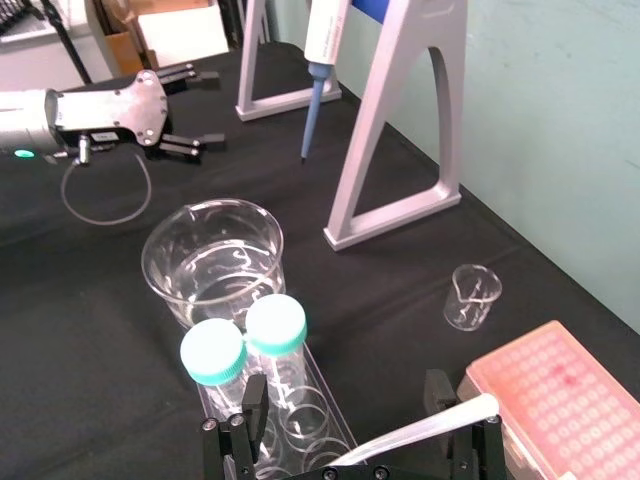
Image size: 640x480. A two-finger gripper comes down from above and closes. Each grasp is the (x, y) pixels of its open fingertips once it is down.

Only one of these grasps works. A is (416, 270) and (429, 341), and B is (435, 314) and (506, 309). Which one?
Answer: B

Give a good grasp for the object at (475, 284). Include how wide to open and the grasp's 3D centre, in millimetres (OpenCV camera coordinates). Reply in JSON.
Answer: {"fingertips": [[435, 287], [501, 318]], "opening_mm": 60, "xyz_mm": [126, 49, 345]}

